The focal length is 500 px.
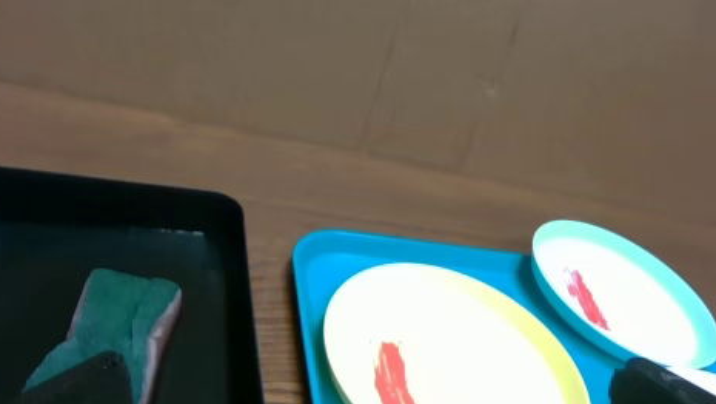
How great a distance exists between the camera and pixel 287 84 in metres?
0.594

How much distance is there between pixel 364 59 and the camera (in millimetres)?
592

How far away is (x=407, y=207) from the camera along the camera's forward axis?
55.0 centimetres

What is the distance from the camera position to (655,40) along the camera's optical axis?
63.3 cm

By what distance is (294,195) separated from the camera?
50.5 cm

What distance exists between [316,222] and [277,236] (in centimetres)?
4.9

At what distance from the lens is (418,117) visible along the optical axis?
641mm

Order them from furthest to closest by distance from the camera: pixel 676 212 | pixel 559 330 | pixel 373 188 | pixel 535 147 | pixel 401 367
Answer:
pixel 676 212 > pixel 535 147 > pixel 373 188 > pixel 559 330 > pixel 401 367

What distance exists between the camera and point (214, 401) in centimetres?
27.6

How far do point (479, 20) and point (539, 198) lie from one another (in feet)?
0.843

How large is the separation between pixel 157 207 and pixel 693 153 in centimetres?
74.9

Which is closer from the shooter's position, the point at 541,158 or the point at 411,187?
the point at 411,187

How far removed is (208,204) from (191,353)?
0.124m

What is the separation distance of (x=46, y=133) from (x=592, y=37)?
0.621 metres

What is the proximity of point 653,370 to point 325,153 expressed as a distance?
1.784 feet

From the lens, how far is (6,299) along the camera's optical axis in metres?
0.296

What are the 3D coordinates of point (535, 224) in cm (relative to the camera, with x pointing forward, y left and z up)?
(60.7, -21.8, -2.7)

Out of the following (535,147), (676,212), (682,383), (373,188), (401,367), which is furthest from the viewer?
(676,212)

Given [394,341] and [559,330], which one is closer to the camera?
[394,341]

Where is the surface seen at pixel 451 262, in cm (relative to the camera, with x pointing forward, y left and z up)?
(46.6, -8.8, -5.7)

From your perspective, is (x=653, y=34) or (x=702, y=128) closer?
(x=653, y=34)

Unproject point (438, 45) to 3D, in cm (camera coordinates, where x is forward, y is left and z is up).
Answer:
(59.7, -9.6, 18.7)

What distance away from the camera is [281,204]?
1.583 feet
